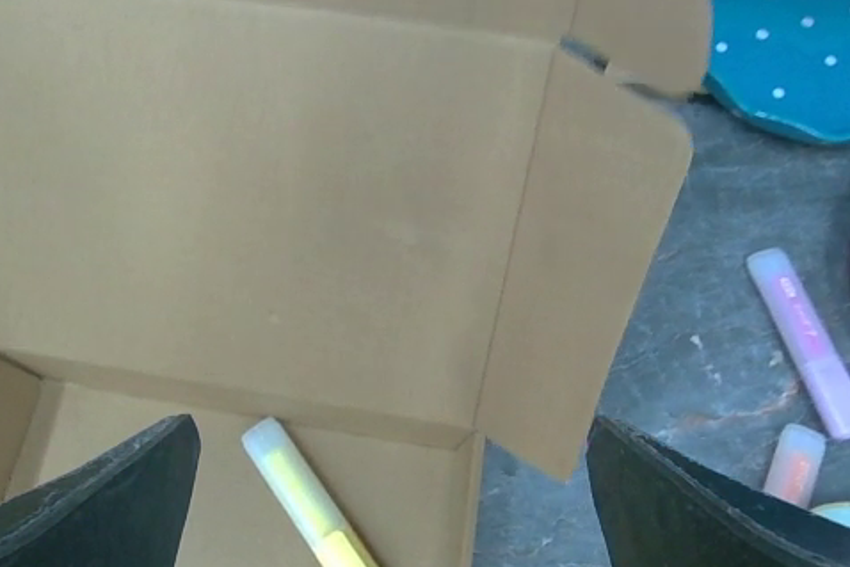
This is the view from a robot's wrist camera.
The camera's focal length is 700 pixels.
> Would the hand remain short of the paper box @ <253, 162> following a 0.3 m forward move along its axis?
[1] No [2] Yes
1
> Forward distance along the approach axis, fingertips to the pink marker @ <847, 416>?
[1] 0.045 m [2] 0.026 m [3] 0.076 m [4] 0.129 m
4
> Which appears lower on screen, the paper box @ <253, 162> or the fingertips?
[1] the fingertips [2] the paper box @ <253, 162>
1
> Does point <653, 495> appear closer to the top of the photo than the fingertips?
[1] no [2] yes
1
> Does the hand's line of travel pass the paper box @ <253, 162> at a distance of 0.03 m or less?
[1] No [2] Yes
1
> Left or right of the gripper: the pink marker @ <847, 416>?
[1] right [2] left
1
